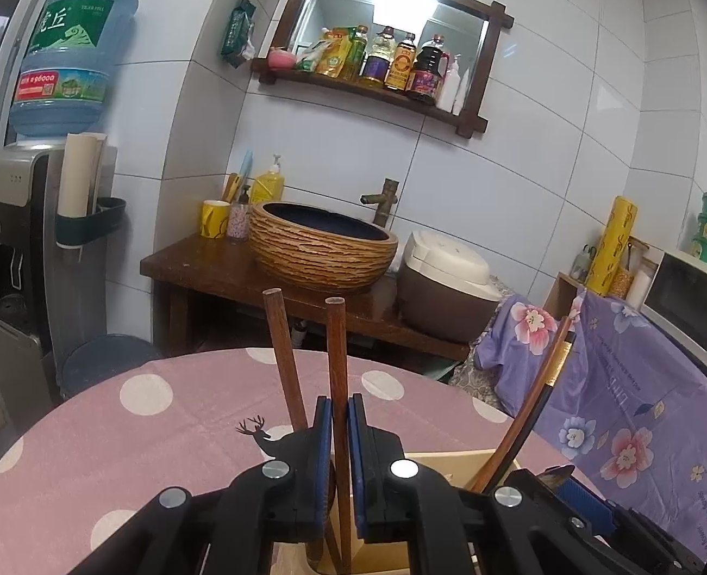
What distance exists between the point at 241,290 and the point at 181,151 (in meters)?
0.398

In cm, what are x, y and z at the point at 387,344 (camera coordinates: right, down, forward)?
(7.8, 12.9, 75.6)

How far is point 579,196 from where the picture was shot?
3.358 ft

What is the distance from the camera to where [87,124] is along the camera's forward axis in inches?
20.42

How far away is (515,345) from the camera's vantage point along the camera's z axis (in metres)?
0.693

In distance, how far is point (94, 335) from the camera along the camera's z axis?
72.6cm

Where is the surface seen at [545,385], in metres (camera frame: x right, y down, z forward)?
(0.124, 0.059, 0.181)

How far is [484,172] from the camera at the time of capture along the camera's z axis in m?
1.023

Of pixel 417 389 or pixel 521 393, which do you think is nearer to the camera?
pixel 417 389

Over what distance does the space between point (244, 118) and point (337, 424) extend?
3.661 feet

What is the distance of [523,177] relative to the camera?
101.9 cm

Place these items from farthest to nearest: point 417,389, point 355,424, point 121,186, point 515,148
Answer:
point 515,148, point 121,186, point 417,389, point 355,424

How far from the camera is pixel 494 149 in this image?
0.993 metres

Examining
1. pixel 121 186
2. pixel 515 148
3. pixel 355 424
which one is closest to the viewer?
pixel 355 424

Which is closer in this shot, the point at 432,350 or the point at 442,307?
the point at 442,307

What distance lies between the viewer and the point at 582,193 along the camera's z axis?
3.345 ft

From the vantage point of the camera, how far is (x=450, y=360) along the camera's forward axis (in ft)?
2.458

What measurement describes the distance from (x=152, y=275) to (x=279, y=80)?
0.742 m

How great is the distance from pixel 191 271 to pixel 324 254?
29.7 cm

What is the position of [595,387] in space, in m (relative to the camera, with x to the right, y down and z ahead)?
(0.709, 0.266, 0.745)

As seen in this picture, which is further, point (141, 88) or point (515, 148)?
point (515, 148)

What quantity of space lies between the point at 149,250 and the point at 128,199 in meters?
0.145

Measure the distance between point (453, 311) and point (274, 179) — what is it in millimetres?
673
